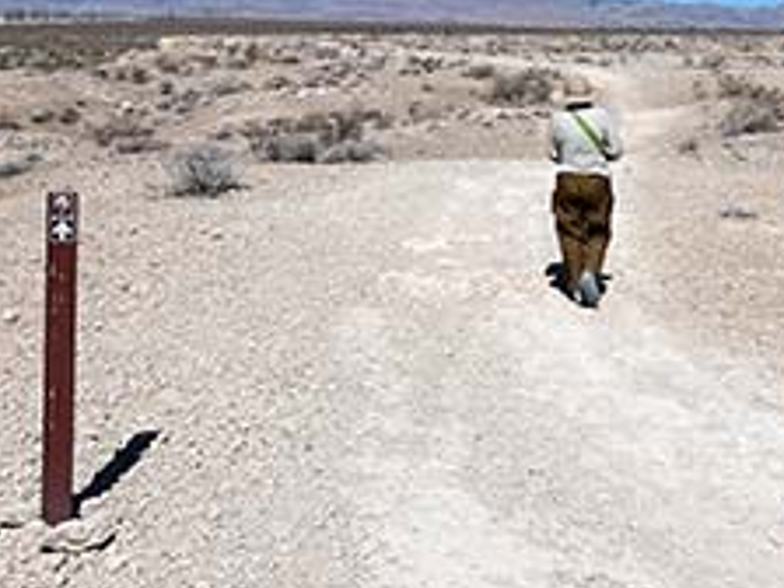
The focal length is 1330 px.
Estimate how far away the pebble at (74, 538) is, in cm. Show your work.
Opposite edges: (40, 540), (117, 532)
Real size ≈ 33.2 cm
Size in the image = sqrt((117 - 40)^2 + (540 - 532)^2) = 77 px
Distance = focal length * real size / size in the image = 1330 * 33.2 / 77 = 573.5 cm
